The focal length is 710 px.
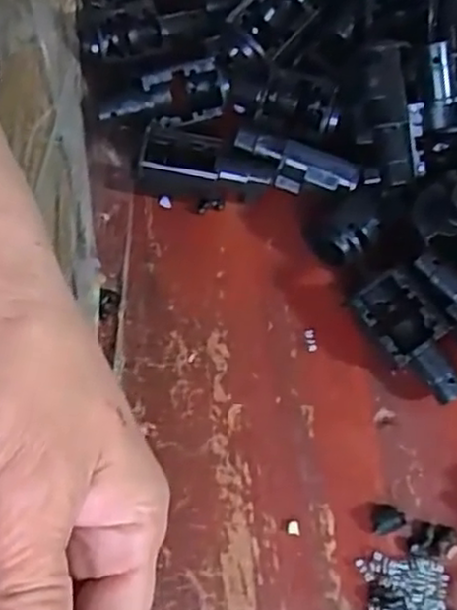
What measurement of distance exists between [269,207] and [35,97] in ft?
0.336

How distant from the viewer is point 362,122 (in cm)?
26.1

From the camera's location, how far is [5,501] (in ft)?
0.542

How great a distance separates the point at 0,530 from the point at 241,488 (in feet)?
0.353

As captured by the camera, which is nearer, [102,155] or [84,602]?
[84,602]

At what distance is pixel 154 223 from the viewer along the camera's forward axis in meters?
0.284

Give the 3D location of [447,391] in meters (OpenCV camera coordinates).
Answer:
(0.077, 0.030, 0.257)

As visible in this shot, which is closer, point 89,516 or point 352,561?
point 89,516

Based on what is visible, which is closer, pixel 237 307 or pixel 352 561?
pixel 352 561

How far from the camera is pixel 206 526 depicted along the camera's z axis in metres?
0.251

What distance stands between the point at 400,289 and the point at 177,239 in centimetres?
8.8

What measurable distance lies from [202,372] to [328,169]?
0.090 metres

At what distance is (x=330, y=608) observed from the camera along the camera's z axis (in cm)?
24.7

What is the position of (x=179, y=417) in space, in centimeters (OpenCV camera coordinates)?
(-1.8, 4.1, 26.1)

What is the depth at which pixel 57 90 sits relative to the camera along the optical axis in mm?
277

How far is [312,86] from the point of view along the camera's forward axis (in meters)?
0.284

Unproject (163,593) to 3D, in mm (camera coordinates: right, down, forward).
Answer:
(-22, 96, 244)

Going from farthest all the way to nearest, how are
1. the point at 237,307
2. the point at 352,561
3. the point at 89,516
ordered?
the point at 237,307
the point at 352,561
the point at 89,516

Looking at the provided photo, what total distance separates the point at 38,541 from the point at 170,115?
18.0 cm

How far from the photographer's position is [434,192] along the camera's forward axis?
0.848 feet

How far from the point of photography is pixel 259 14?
282 millimetres

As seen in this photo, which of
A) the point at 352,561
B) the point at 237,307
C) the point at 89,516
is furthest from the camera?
the point at 237,307

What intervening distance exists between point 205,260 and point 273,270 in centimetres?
2.7
